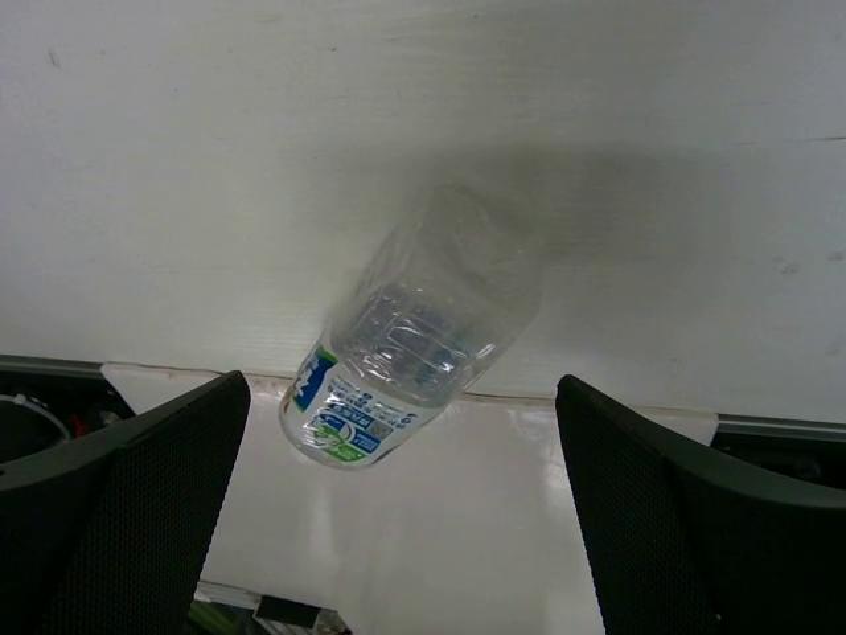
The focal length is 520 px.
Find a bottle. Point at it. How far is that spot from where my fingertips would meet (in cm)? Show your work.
Where the fingertips would meet: pixel (401, 383), depth ≈ 14.9 cm
Bottle: pixel (447, 291), depth ≈ 18.9 cm
Ahead = object depth - fingertip depth = 18.9 - 14.9 = 4.0 cm
Right of the fingertips ≈ 1.5 cm
Down from the fingertips ≈ -2.9 cm
Straight-line distance = sqrt(ahead^2 + right^2 + down^2) = sqrt(4.0^2 + 1.5^2 + (-2.9)^2) = 5.2 cm
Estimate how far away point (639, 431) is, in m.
0.099
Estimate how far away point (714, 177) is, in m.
0.191
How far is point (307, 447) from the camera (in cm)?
26.7
